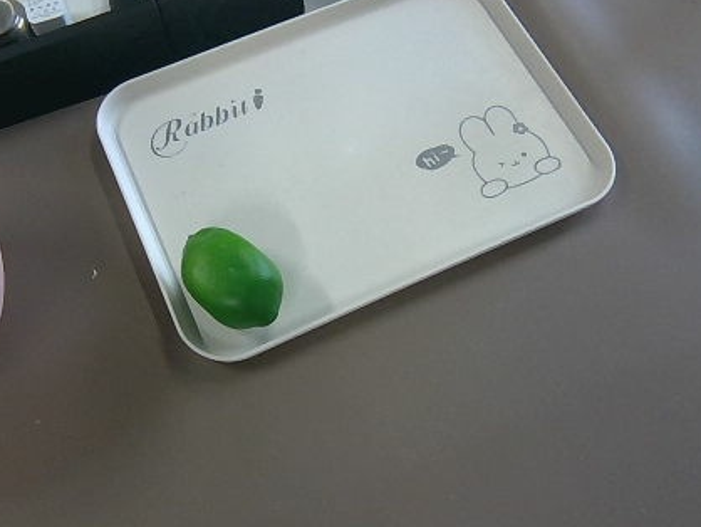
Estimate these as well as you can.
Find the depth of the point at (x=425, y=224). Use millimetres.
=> 513
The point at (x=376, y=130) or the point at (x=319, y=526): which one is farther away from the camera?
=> point at (x=376, y=130)
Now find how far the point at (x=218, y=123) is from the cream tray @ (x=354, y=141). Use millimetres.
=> 96
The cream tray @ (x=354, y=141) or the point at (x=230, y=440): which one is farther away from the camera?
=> cream tray @ (x=354, y=141)
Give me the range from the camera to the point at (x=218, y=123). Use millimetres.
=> 544
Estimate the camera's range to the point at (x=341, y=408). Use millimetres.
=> 463
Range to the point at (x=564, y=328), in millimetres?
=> 486
